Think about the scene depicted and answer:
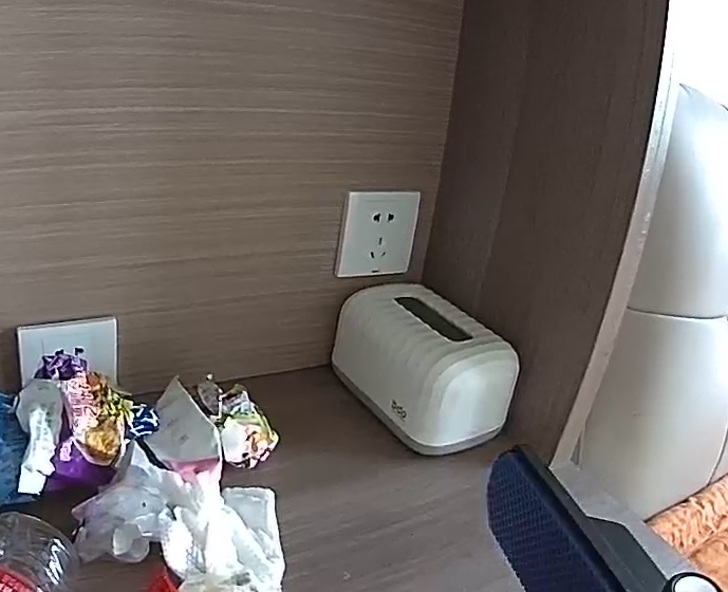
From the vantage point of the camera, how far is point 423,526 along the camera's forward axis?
0.473 m

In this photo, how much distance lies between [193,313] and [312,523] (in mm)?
214

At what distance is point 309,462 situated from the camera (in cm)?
52.1

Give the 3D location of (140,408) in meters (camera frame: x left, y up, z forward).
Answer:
(0.161, -0.084, 0.449)

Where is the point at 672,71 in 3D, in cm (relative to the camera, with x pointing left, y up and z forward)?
(-24.5, 16.5, 43.7)

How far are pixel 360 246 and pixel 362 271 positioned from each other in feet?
0.086

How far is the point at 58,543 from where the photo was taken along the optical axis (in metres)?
0.326

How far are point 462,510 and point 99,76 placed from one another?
43.5 cm

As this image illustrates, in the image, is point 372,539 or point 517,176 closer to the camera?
point 372,539

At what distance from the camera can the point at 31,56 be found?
392 millimetres

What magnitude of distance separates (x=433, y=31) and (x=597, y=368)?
0.335m

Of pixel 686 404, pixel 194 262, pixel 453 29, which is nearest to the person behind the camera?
pixel 194 262

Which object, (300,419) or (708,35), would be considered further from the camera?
(708,35)

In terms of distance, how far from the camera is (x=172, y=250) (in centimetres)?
51.9

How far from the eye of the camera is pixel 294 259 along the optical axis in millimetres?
590

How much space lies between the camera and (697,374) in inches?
30.18

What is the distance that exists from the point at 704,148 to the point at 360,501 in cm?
57.6

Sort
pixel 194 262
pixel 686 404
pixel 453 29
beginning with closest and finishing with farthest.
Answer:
1. pixel 194 262
2. pixel 453 29
3. pixel 686 404

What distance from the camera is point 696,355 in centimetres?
75.6

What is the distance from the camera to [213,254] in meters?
0.541

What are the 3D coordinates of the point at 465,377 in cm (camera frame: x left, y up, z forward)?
(-8.5, -6.7, 52.9)

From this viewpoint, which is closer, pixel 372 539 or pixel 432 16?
pixel 372 539

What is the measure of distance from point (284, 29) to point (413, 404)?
326 millimetres
